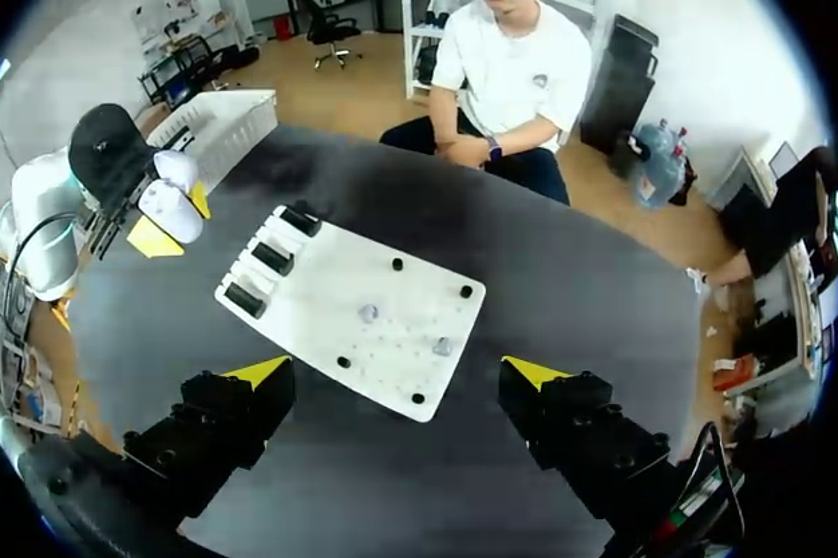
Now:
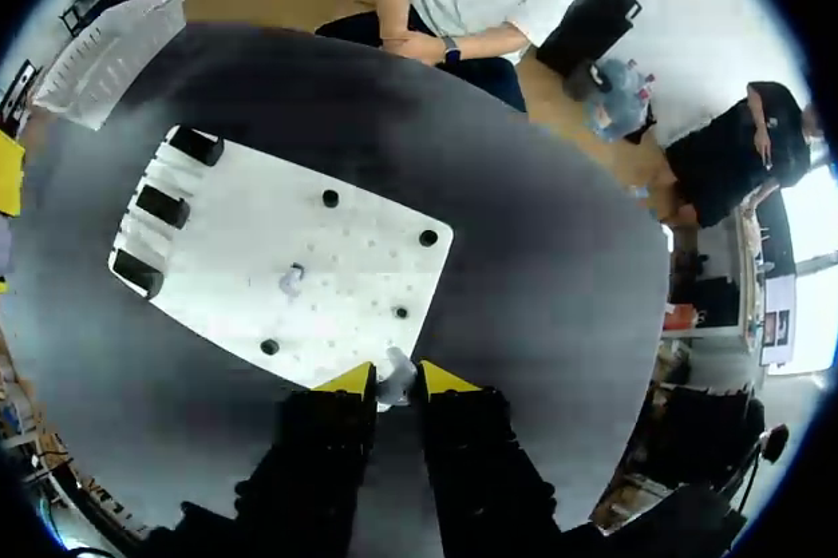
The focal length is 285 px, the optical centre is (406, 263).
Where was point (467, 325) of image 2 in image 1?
[498, 358]
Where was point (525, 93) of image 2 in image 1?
[567, 179]
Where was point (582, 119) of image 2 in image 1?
[629, 194]
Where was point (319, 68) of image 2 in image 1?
[387, 172]
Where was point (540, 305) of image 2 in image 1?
[561, 344]
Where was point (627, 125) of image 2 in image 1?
[669, 188]
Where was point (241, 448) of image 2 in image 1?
[299, 445]
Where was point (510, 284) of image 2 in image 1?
[534, 327]
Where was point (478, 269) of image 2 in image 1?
[507, 316]
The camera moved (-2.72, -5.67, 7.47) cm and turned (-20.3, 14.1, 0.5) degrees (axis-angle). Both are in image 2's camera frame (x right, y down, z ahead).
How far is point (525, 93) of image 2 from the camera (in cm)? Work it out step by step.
Same point in image 1: (567, 179)
Lens distortion: too large to triangulate
Depth ≈ 128.5 cm
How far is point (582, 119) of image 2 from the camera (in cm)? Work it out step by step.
Same point in image 1: (629, 194)
Lens distortion: too large to triangulate
Depth ≈ 135.8 cm
